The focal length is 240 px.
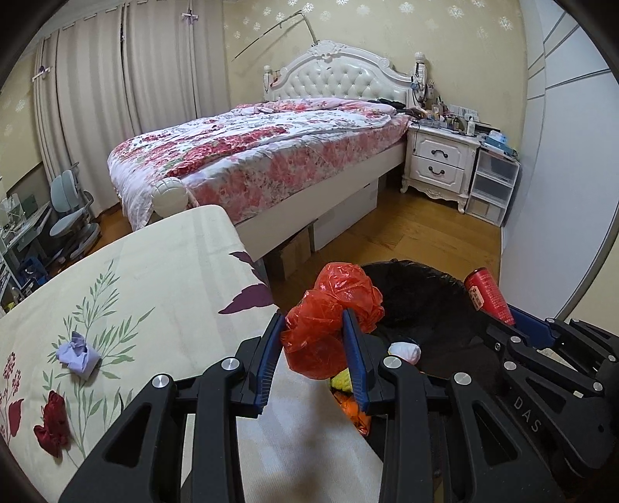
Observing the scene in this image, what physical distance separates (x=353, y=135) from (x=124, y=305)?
109.3 centimetres

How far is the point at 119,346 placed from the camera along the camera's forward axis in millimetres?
151

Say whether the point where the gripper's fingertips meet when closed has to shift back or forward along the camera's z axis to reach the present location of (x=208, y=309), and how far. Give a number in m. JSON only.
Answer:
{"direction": "forward", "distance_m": 0.059}

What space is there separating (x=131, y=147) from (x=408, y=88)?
2.243 metres

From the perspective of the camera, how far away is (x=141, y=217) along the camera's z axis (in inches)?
19.65

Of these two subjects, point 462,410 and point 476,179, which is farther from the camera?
point 476,179

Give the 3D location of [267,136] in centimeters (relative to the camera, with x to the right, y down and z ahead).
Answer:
(-15.6, -43.7, 75.2)

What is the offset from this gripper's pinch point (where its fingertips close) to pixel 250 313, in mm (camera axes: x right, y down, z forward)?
(-49, 9, 57)

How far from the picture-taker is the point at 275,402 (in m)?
0.132

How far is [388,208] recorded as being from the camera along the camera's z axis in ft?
5.144

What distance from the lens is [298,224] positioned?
0.955m

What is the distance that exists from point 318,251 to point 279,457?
115.5cm

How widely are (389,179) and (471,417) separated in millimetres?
2016

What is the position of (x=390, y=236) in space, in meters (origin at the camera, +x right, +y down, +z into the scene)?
(0.460, -0.134, 1.321)

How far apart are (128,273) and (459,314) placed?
436mm

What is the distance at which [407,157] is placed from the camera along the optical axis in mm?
1557

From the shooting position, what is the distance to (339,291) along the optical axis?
0.404 ft

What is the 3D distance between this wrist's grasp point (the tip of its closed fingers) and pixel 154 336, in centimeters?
14.2

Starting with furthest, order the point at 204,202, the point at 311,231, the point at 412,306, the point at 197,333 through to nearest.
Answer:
the point at 311,231
the point at 204,202
the point at 412,306
the point at 197,333

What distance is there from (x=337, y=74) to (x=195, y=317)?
245.1 centimetres

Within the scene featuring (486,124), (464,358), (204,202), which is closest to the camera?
(464,358)

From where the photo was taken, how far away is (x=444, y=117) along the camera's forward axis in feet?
4.574

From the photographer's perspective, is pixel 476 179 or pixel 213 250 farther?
pixel 476 179

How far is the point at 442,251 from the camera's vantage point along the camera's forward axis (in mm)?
1202

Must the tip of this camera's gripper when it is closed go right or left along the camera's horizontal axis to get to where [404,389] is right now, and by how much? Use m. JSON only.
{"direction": "right", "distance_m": 0.029}

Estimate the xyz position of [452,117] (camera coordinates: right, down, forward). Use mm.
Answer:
(1107, -1124, 1371)

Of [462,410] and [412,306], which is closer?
[462,410]
